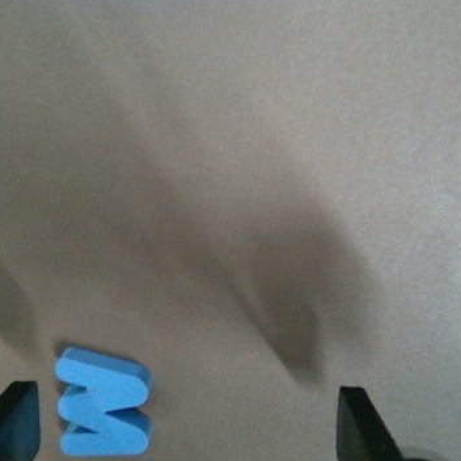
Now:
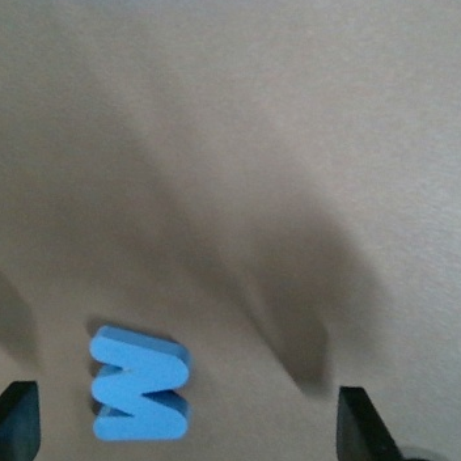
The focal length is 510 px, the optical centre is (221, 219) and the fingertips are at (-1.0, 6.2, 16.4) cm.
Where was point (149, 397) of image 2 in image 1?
[112, 415]
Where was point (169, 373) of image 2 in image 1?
[130, 393]
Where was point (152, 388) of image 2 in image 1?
[115, 406]
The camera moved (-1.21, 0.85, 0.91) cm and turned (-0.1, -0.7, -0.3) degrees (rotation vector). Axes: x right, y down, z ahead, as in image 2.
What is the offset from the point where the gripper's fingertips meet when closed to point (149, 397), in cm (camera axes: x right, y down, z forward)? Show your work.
Same point in image 1: (112, 415)
Lens distortion: small
With the camera's turn undone = (112, 415) rotated by (0.1, 0.7, 0.3) degrees = (118, 413)
Disparity in x = 118 − 149 = -31 px
Pixels from centre = 118 − 221 = -103 px
Depth = (focal length × move right − pixels from centre × move ahead) ÷ disparity = (510 × (-1.21) − (-103) × 0.91) ÷ (-31) = (-617.1 − (-93.73)) ÷ (-31) = -523.37 ÷ (-31) = 16.9 cm
Right of the camera = (x − centre x) × depth ÷ focal length = (149 − 221) × 16.9 ÷ 510 = -2.4 cm
Down from the camera = (y − centre y) × depth ÷ focal length = (397 − 219) × 16.9 ÷ 510 = 5.9 cm
Offset = (right, down, depth) − fingertips = (-2.4, 5.9, 16.9) − (-1.0, 6.2, 16.4) = (-1.4, -0.3, 0.5) cm
Between the fingers? yes
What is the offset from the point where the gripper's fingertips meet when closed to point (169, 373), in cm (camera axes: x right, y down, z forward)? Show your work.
Same point in image 1: (130, 393)
Lens distortion: small
With the camera's turn undone = (130, 393) rotated by (0.1, 0.7, 0.3) degrees = (136, 391)
Disparity in x = 136 − 169 = -33 px
Pixels from centre = 136 − 221 = -85 px
Depth = (focal length × move right − pixels from centre × move ahead) ÷ disparity = (510 × (-1.21) − (-85) × 0.91) ÷ (-33) = (-617.1 − (-77.35)) ÷ (-33) = -539.75 ÷ (-33) = 16.4 cm
Right of the camera = (x − centre x) × depth ÷ focal length = (169 − 221) × 16.4 ÷ 510 = -1.7 cm
Down from the camera = (y − centre y) × depth ÷ focal length = (373 − 219) × 16.4 ÷ 510 = 5.0 cm
Offset = (right, down, depth) − fingertips = (-1.7, 5.0, 16.4) − (-1.0, 6.2, 16.4) = (-0.7, -1.2, 0.0) cm
Between the fingers? maybe
